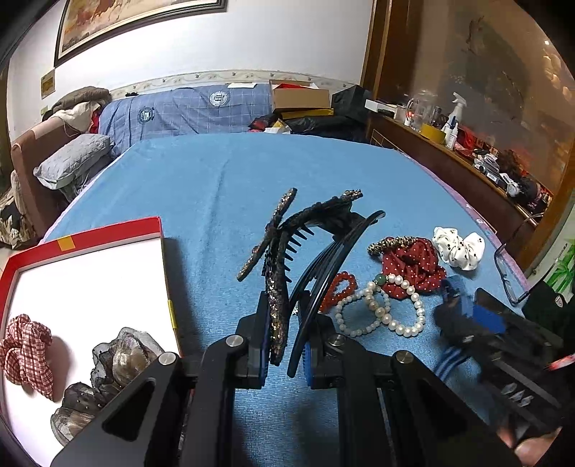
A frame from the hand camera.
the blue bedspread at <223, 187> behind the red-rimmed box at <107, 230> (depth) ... 14 cm
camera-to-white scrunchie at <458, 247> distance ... 23 cm
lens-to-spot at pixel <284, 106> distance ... 114 cm
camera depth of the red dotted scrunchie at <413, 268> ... 21 cm
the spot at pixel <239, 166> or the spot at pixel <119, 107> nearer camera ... the spot at pixel <239, 166>
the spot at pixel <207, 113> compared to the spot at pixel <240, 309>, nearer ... the spot at pixel <240, 309>
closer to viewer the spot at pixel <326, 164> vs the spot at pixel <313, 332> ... the spot at pixel <313, 332>
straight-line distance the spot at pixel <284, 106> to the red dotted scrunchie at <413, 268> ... 124 cm
